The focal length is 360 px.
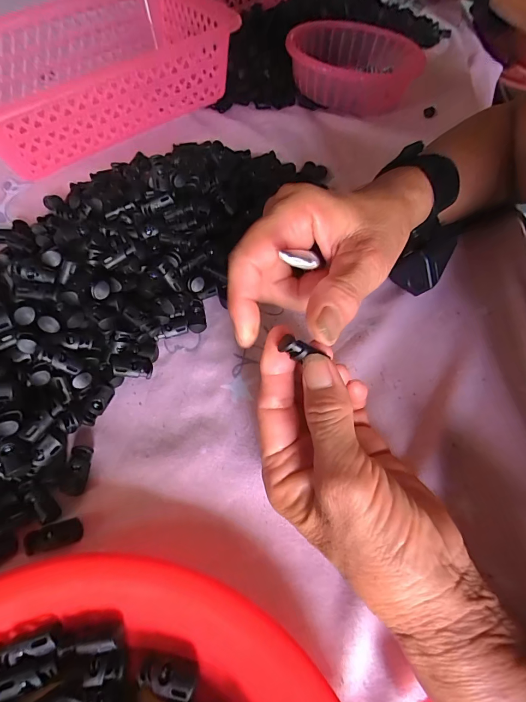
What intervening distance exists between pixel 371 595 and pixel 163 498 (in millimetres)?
121

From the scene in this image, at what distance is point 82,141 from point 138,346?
25.5 centimetres

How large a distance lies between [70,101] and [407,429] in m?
0.403

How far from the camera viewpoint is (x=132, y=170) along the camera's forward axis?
0.319 m

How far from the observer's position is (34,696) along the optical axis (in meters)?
0.160

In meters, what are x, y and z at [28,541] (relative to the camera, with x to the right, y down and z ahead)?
(-0.128, 0.104, 0.197)

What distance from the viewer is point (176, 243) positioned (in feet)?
0.928

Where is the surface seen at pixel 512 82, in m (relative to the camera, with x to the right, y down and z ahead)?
(0.401, -0.432, 0.580)

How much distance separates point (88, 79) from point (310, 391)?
0.352 meters

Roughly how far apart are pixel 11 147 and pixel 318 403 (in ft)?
1.219

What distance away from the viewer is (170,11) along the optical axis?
445 mm

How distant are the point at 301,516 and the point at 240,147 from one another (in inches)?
15.11

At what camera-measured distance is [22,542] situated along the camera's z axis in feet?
0.647

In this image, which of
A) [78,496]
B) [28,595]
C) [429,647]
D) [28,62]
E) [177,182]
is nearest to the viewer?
[429,647]

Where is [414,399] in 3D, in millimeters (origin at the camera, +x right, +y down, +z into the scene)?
(106, 34, 252)

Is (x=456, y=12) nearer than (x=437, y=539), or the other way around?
(x=437, y=539)

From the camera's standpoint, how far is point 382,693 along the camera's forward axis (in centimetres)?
17.0

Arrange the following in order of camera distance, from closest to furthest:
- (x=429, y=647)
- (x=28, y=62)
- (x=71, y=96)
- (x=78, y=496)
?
1. (x=429, y=647)
2. (x=78, y=496)
3. (x=71, y=96)
4. (x=28, y=62)

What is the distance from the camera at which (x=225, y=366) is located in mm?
262

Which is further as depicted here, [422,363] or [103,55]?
[103,55]

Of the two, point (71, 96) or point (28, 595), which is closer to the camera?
point (28, 595)

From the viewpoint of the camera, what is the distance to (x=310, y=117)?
17.37 inches

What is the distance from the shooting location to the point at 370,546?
0.479 ft
